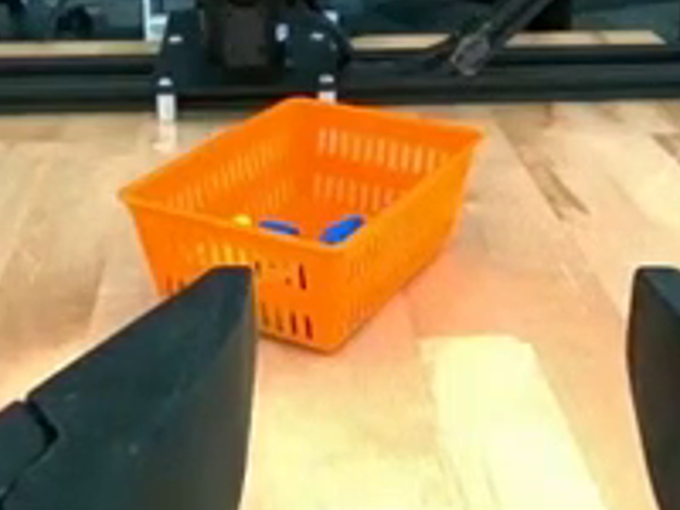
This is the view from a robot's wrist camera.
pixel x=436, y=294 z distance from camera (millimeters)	526
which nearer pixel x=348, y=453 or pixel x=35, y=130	pixel x=348, y=453
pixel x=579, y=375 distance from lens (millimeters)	463
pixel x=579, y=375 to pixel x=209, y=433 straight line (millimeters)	394
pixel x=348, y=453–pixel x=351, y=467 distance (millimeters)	9
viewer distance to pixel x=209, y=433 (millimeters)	86
